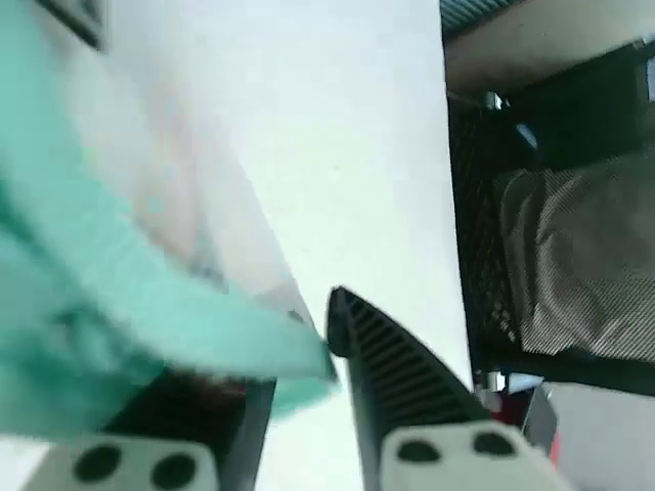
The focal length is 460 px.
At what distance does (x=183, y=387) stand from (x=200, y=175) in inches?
8.10

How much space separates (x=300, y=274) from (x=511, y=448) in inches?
10.20

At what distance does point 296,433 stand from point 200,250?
0.15m

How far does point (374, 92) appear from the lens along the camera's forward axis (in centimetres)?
39.1

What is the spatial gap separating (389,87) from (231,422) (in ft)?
1.21

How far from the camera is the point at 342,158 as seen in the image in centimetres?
36.4

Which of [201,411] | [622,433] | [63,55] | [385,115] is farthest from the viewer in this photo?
[622,433]

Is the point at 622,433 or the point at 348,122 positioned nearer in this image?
the point at 348,122

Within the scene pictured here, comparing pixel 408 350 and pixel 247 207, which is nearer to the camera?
pixel 408 350

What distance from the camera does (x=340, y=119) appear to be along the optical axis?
0.36 m

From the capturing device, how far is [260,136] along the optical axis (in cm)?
31.4

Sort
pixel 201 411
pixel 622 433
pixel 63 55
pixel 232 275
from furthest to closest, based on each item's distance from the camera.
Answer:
1. pixel 622 433
2. pixel 232 275
3. pixel 63 55
4. pixel 201 411

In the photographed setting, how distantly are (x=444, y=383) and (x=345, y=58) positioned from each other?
32.7 centimetres

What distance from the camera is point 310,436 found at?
32.9cm

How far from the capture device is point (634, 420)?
69.36 inches

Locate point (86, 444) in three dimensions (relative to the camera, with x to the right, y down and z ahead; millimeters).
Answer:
(-39, 31, 72)

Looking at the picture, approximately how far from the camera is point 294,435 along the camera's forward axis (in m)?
0.32

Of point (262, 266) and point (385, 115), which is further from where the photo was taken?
point (385, 115)

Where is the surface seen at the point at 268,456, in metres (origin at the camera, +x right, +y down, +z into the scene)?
(-0.045, 0.139, 0.306)

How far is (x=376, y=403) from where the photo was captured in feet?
0.31

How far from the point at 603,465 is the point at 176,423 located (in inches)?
88.67

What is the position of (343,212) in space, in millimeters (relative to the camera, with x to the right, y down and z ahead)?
(6, -27, 362)

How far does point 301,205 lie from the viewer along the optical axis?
0.34 meters
